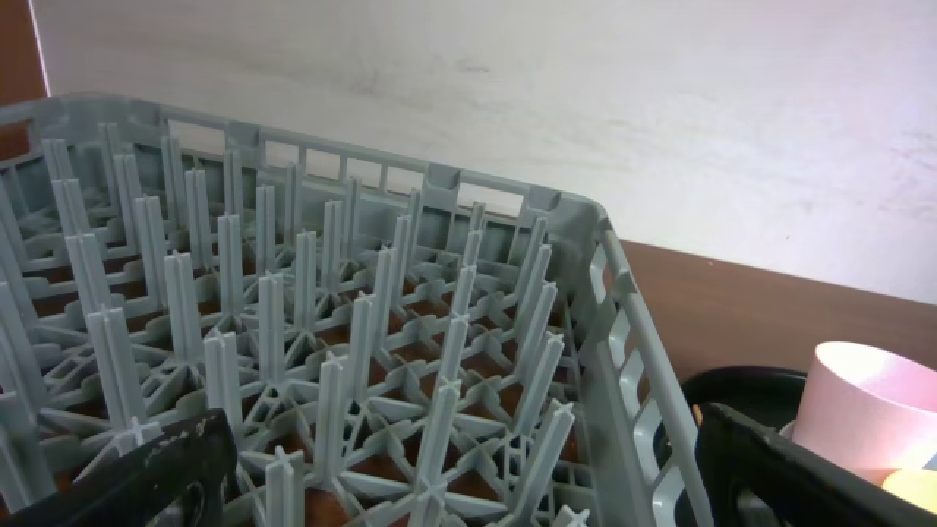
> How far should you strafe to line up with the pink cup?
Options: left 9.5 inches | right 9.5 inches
right 9.5 inches
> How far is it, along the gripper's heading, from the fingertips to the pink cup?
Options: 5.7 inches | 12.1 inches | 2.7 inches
5.7 inches
